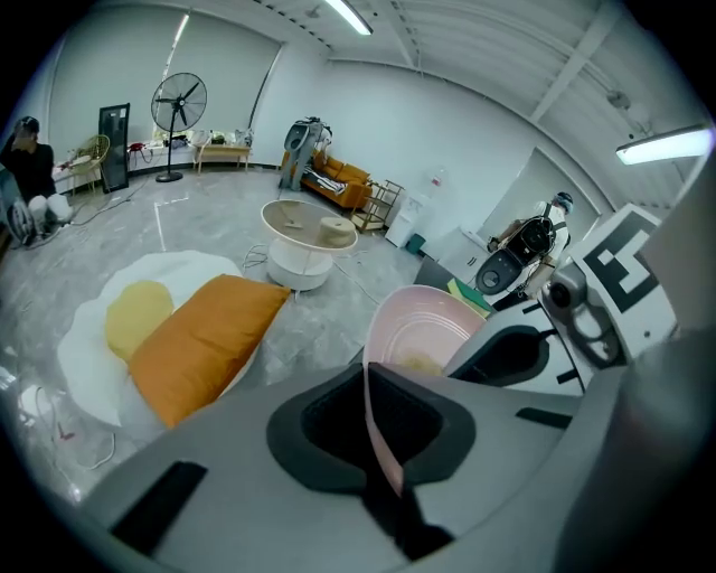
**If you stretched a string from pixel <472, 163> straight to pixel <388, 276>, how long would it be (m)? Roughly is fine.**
2.1

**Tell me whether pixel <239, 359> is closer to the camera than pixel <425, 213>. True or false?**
True

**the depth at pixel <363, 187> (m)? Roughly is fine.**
2.3

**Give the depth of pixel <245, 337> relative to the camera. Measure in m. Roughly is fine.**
0.4

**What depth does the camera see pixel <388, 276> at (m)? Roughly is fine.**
1.7

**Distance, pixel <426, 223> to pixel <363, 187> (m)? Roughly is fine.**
1.1

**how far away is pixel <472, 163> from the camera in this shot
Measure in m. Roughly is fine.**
1.8

